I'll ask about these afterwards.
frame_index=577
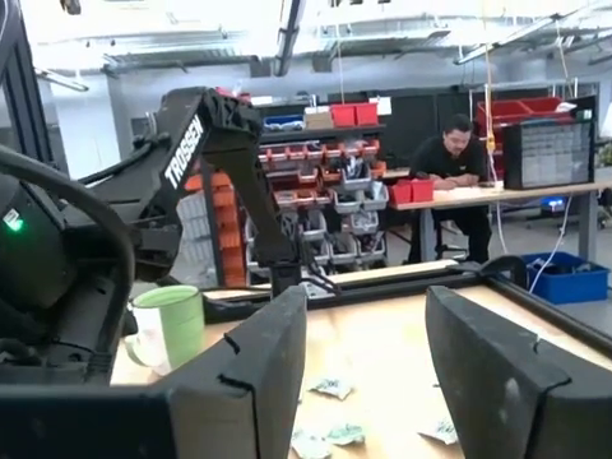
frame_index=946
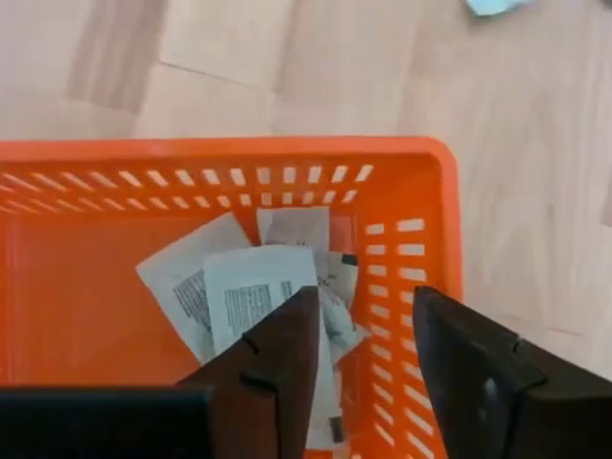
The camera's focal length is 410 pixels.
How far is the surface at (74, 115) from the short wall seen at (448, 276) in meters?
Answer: 0.14
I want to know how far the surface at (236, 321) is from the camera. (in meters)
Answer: 0.13
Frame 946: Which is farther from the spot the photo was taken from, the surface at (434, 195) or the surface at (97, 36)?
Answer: surface at (97, 36)
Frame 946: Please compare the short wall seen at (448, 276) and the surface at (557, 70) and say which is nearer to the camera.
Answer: short wall seen at (448, 276)
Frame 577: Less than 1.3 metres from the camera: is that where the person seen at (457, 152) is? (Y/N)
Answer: N.
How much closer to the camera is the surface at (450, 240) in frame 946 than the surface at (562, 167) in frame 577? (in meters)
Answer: 2.28
